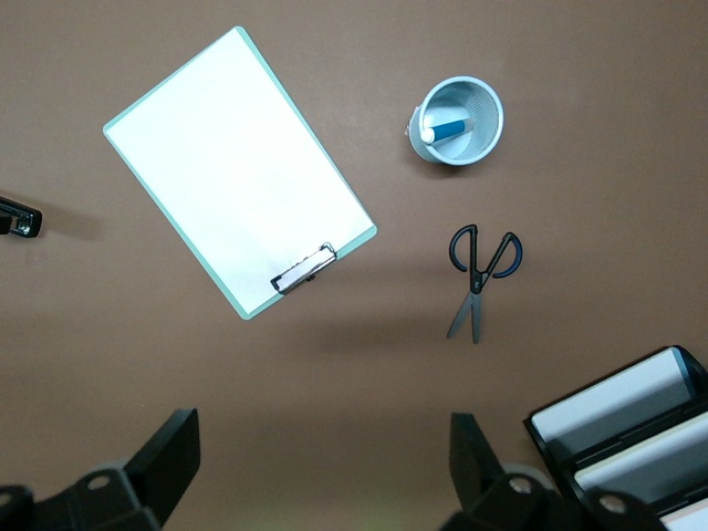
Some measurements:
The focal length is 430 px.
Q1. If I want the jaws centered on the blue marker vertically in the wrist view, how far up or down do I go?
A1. Up by 180 mm

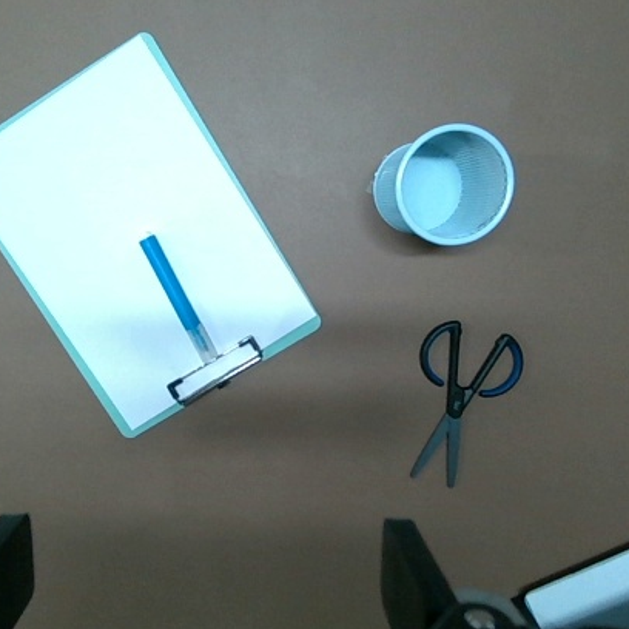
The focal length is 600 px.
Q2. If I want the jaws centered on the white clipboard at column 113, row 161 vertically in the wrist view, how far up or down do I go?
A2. Up by 157 mm

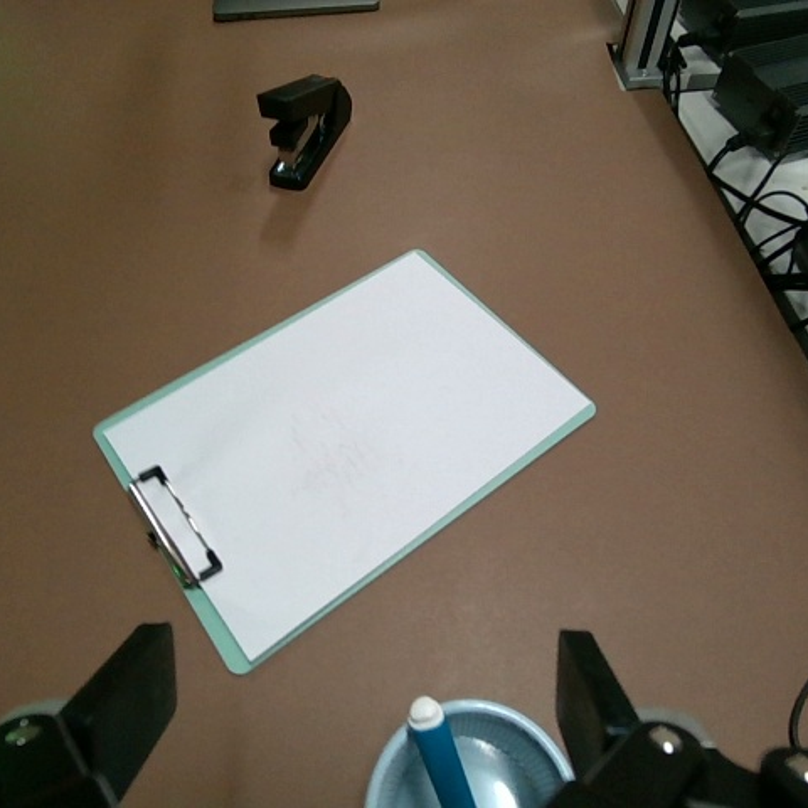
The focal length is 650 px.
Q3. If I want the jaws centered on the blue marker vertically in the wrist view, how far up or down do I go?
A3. Down by 82 mm

